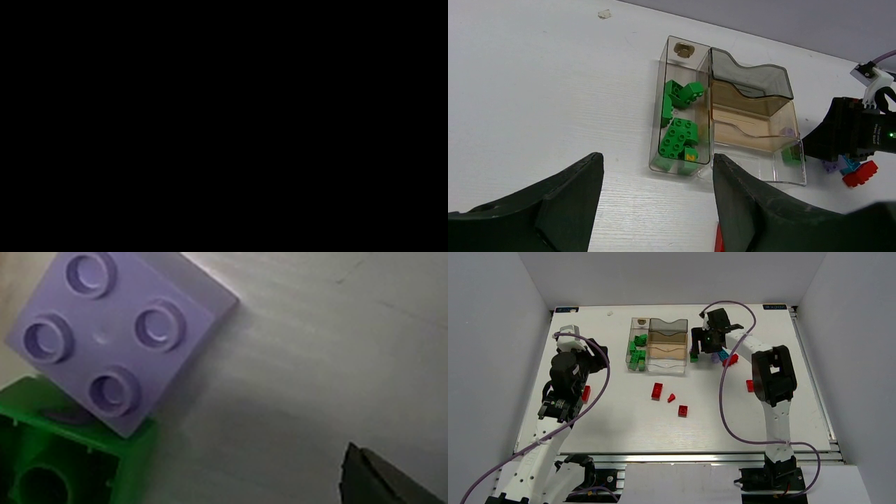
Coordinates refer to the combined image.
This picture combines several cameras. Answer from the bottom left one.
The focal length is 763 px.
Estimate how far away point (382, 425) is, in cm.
15.5
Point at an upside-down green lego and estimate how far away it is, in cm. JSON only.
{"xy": [62, 495], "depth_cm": 15.6}
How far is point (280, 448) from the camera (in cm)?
16.2
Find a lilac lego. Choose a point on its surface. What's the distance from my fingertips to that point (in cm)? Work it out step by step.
Where the fingertips would meet: at (172, 466), depth ≈ 14.9 cm
Lilac lego: at (119, 317), depth ≈ 14.2 cm
Ahead = object depth − fingertip depth = 14.2 − 14.9 = -0.7 cm
Right of the fingertips ≈ -0.9 cm
Down from the fingertips ≈ -2.9 cm
Straight-line distance = √(ahead² + right² + down²) = √((-0.7)² + (-0.9)² + (-2.9)²) = 3.1 cm
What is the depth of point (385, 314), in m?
0.15
